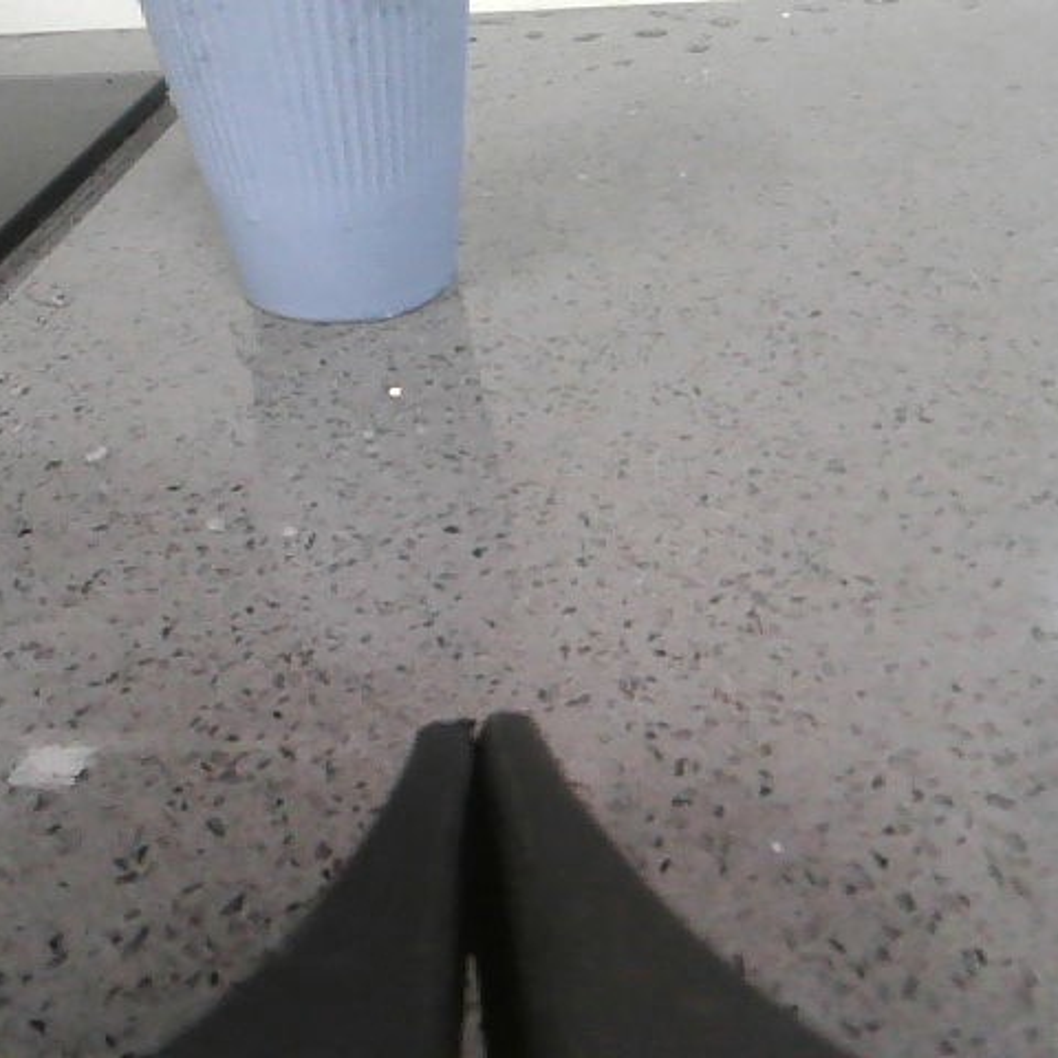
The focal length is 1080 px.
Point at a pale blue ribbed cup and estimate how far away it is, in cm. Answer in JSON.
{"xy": [322, 109], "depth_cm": 23.0}
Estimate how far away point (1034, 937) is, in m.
0.13
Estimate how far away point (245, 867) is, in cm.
14.6
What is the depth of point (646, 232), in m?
0.30
